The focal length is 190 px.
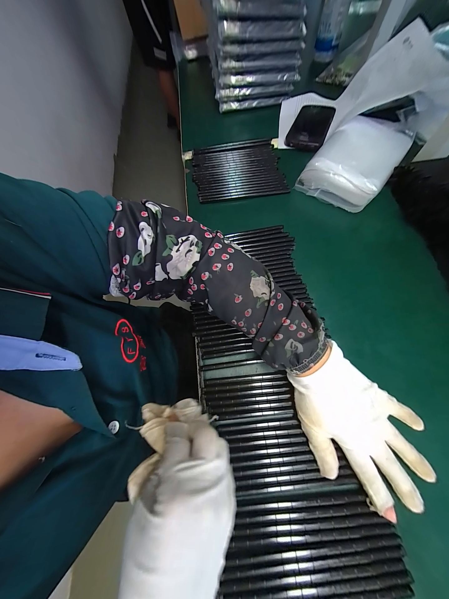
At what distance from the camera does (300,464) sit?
20.4 centimetres

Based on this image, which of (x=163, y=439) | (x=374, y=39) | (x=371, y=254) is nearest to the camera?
(x=163, y=439)

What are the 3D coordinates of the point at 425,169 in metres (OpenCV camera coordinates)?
(0.331, -0.214, 0.312)

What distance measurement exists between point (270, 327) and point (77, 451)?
0.647 feet

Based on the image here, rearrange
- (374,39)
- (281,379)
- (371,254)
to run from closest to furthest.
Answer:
(281,379), (371,254), (374,39)

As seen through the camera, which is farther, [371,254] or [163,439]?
[371,254]

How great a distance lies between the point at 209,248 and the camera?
17.8 cm

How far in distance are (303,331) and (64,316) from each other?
0.21 m

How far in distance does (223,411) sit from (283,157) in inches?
19.78

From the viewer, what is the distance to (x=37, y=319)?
126 mm

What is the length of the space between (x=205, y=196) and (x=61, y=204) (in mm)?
278

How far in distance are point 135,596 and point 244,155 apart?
58.1 cm

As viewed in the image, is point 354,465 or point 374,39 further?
point 374,39

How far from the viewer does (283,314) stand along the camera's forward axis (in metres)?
0.19

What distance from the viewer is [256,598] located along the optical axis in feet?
0.55

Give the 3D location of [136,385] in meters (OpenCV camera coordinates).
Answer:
(-0.098, 0.096, 0.210)

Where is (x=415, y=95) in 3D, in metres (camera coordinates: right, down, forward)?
(0.384, -0.411, 0.380)

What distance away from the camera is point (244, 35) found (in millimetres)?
404

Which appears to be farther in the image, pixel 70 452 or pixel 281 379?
pixel 281 379

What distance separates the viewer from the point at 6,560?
11.3cm

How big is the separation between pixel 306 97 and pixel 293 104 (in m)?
0.04

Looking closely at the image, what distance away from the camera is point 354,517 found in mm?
187

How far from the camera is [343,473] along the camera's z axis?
20.0 cm
